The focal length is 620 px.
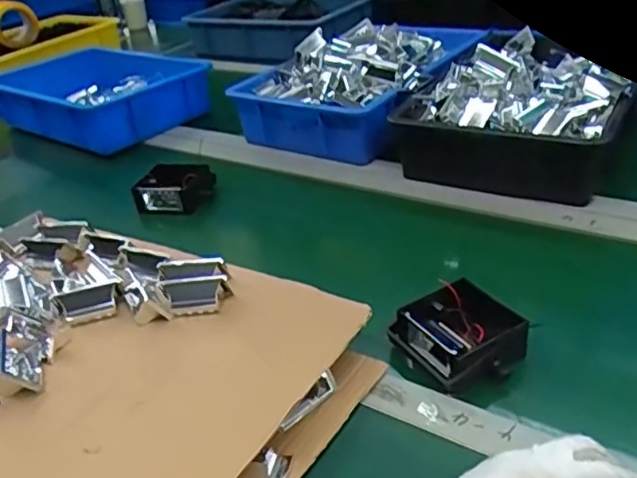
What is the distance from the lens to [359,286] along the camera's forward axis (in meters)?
1.160

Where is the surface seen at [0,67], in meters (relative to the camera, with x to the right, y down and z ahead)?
(-0.697, -0.376, 1.364)

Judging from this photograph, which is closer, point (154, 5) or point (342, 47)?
point (342, 47)

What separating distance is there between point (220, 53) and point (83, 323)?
106.0 centimetres

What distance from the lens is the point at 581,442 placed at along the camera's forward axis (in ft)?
1.141

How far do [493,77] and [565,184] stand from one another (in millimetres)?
227

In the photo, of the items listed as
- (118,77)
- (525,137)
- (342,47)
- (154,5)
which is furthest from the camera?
(154,5)

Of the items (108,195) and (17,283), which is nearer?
(17,283)

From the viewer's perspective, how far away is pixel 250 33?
1488 mm

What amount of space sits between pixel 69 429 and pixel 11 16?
1.471m

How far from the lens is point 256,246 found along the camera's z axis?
104.4 cm

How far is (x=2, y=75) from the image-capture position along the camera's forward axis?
1.330 meters

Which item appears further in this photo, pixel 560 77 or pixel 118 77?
pixel 118 77

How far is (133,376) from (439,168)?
480 millimetres

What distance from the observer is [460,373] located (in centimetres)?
52.4

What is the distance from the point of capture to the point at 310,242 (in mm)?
1085

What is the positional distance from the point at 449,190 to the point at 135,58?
2.657ft

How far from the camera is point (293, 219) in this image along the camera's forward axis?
104.2cm

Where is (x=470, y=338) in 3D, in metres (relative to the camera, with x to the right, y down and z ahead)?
(0.141, 0.092, 0.576)

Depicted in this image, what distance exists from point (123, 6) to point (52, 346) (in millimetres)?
1645

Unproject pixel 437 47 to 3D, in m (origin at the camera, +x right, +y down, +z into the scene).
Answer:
(0.211, -0.340, 1.103)

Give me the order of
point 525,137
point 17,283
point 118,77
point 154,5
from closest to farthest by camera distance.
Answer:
point 17,283 → point 525,137 → point 118,77 → point 154,5

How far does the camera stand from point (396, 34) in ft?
3.472
